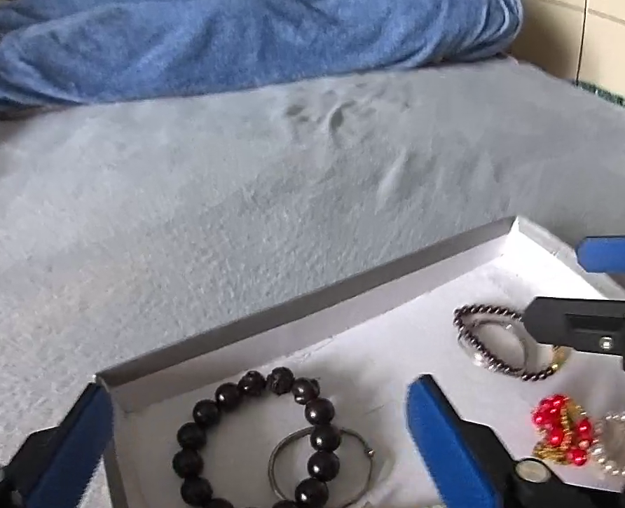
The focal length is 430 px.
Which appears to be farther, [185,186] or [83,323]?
[185,186]

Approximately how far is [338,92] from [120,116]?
1.167 ft

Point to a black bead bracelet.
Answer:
[255, 462]

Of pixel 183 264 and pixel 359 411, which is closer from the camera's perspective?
pixel 359 411

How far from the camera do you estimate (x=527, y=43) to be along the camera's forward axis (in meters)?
1.406

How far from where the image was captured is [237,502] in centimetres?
16.7

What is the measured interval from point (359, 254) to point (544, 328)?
184 millimetres

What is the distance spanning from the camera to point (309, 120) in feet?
1.785

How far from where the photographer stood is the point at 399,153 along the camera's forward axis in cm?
46.3

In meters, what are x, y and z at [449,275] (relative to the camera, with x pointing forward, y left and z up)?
(0.278, -0.092, -0.014)

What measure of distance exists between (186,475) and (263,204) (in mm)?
253

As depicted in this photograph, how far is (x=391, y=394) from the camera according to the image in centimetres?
21.6

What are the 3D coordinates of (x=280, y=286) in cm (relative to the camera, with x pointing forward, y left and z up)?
(29.3, 2.2, -2.2)

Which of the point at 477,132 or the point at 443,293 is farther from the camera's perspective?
the point at 477,132

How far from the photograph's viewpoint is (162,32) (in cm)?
71.5

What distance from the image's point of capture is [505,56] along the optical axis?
0.950m

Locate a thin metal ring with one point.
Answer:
[367, 485]

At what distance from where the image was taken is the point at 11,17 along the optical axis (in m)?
0.735

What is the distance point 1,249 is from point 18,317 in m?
0.111
